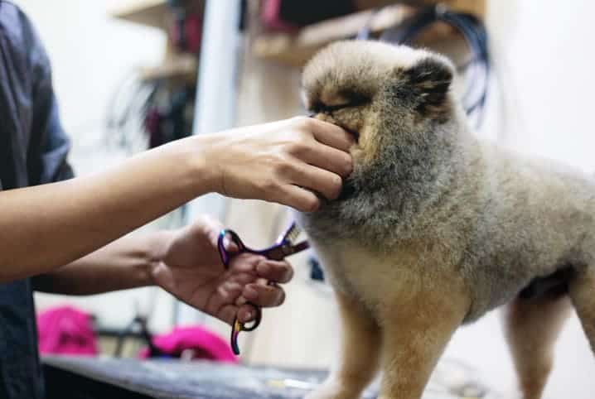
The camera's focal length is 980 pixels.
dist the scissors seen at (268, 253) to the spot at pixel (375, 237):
0.144m
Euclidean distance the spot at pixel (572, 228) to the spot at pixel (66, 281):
0.470m
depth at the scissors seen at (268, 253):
0.831m
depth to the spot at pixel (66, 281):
0.930m
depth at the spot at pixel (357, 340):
0.771m
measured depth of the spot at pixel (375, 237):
0.714m
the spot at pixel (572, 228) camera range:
0.745m
